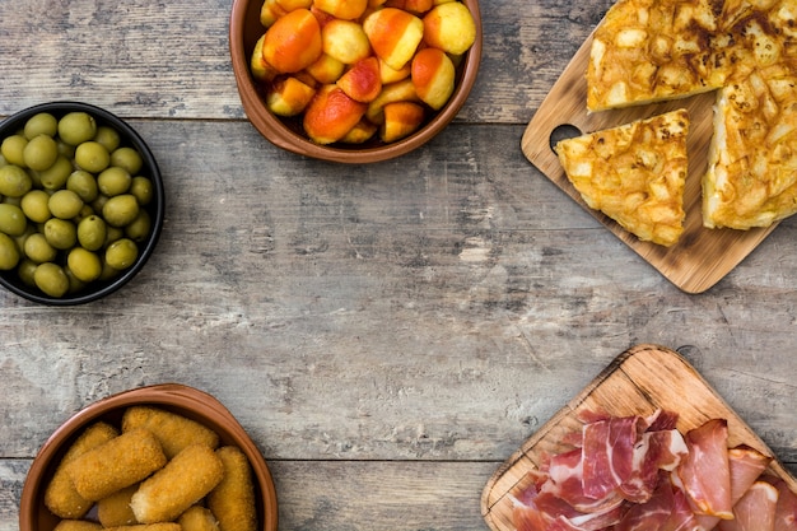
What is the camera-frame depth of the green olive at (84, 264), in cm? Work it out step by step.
Opposite edges: (67, 264), (101, 264)
True span parallel to the image plane ≈ 2.1 cm
Apparent span = 101 - 67 = 34 px
Focal length ≈ 1590 px
Distance from the camera = focal length · true span / apparent span = 1590 · 2.1 / 34 = 98.2 cm
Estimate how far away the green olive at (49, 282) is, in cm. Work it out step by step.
Opposite edges: (33, 279), (68, 279)
True span parallel to the image plane ≈ 2.1 cm
Apparent span = 68 - 33 = 35 px
Distance from the camera = focal length · true span / apparent span = 1590 · 2.1 / 35 = 95.4 cm
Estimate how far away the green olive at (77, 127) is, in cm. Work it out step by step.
Opposite edges: (58, 129), (96, 129)
True span parallel to the image plane ≈ 2.3 cm
Apparent span = 96 - 58 = 38 px
Distance from the camera = focal length · true span / apparent span = 1590 · 2.3 / 38 = 96.2 cm
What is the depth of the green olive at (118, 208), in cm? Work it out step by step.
Opposite edges: (102, 210), (139, 210)
True span parallel to the image plane ≈ 2.3 cm
Apparent span = 139 - 102 = 37 px
Distance from the camera = focal length · true span / apparent span = 1590 · 2.3 / 37 = 98.8 cm
